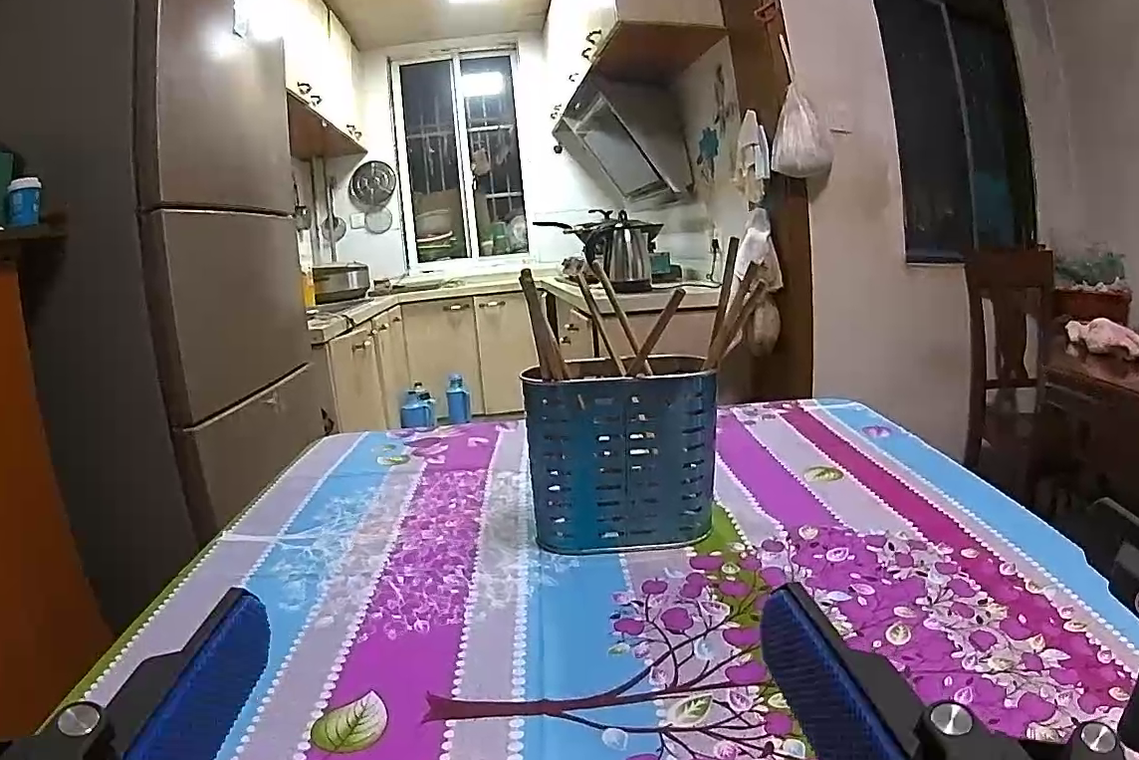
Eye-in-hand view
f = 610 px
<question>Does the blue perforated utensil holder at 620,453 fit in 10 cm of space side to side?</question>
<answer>no</answer>
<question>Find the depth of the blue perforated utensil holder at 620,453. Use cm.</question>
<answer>45.5 cm</answer>
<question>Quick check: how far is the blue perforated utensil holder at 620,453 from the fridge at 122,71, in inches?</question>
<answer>37.9 in</answer>
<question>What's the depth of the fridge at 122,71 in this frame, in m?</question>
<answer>0.735 m</answer>
